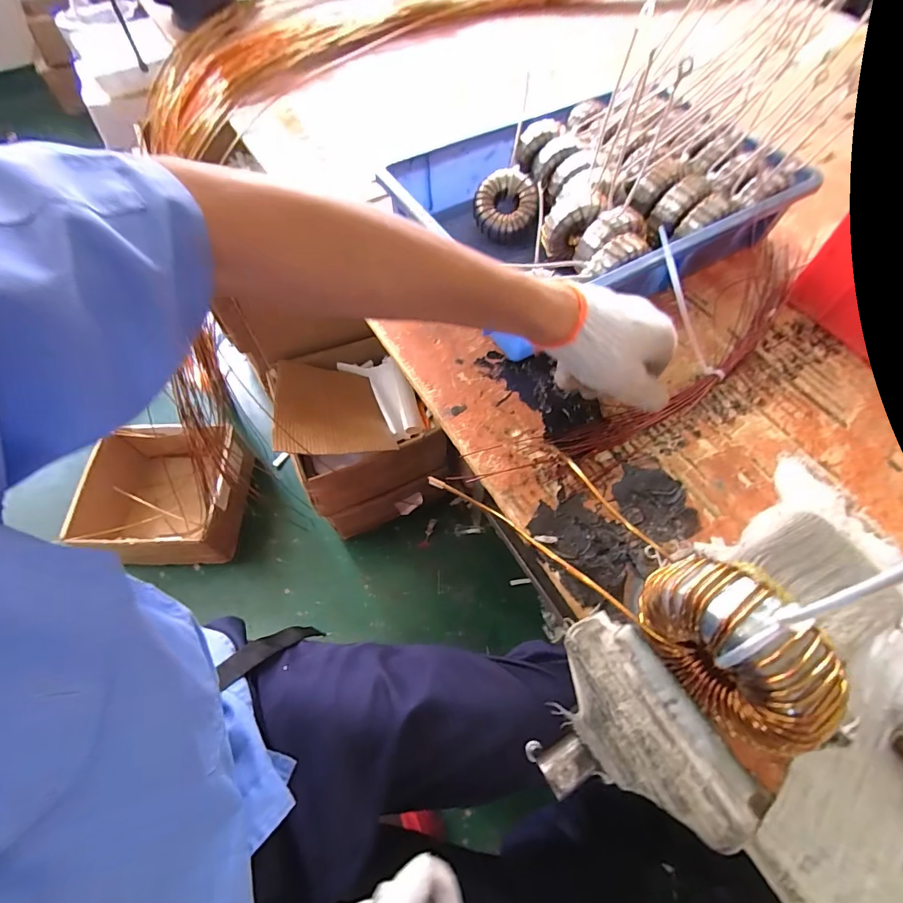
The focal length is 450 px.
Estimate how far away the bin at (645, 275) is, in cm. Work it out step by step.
Endpoints: (494, 337), (822, 176)
Physical size ≈ 43.6 cm
Apparent size = √((822 − 494)² + (337 − 176)²) = 365 px
Depth = focal length × physical size ÷ apparent size = 450 × 43.6 ÷ 365 = 53.8 cm
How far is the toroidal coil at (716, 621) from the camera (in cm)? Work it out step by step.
Endpoints: (656, 568), (830, 740)
Physical size ≈ 10.5 cm
Apparent size = √((830 − 656)² + (740 − 568)²) = 245 px
Depth = focal length × physical size ÷ apparent size = 450 × 10.5 ÷ 245 = 19.3 cm
